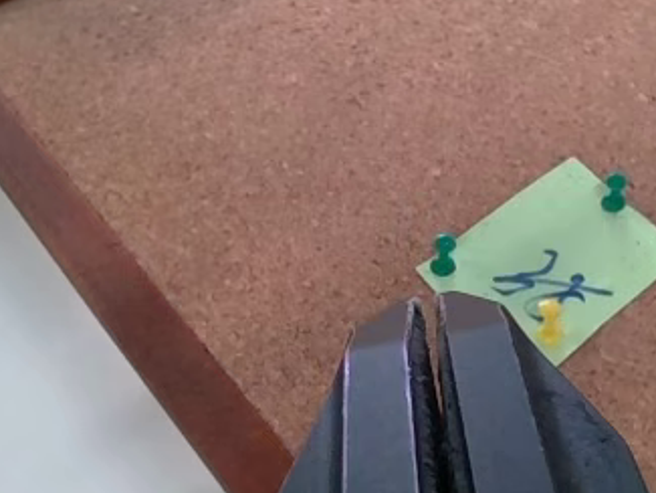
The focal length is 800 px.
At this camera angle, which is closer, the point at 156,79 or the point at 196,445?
the point at 196,445

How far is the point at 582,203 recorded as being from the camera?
25.8 cm

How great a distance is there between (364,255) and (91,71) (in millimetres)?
129

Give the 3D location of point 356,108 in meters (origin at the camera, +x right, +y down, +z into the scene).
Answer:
(0.011, -0.049, 0.287)

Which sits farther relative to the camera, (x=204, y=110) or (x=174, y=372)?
(x=204, y=110)

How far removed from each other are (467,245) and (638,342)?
5.9 cm

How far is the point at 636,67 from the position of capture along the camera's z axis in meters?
0.298

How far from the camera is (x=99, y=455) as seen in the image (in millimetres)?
218

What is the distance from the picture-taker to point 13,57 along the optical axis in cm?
30.5

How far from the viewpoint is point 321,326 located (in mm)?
234

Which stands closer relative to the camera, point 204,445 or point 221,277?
point 204,445

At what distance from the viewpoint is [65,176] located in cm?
27.0

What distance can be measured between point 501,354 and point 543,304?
16.6 cm

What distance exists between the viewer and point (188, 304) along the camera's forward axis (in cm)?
24.0

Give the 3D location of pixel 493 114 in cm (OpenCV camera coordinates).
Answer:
(5.9, -4.7, 28.5)

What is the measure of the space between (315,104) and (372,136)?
0.084 feet

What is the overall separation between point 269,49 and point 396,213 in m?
0.091

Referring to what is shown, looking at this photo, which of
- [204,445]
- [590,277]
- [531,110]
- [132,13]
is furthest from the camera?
[132,13]

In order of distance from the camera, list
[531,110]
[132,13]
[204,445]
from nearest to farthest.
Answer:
[204,445], [531,110], [132,13]

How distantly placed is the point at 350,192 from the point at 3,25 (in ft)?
0.517

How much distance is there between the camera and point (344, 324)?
0.234 meters

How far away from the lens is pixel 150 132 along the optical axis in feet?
0.923

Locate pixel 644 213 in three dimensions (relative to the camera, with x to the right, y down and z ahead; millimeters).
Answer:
(104, -11, 257)
